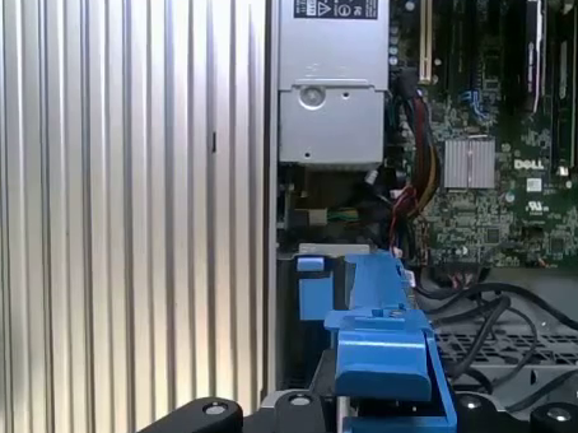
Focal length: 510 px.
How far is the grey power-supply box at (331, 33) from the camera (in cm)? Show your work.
Actual size ~ 6.4 cm
Opposite edges: (279, 33), (387, 35)
Size in pixels = sqrt((387 - 279)**2 + (35 - 33)**2) = 108 px
Distance = focal length * actual size / size in pixels = 510 * 6.4 / 108 = 30.2 cm
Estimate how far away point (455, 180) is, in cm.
44.2
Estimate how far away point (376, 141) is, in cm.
30.2
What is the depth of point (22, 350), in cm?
46.8
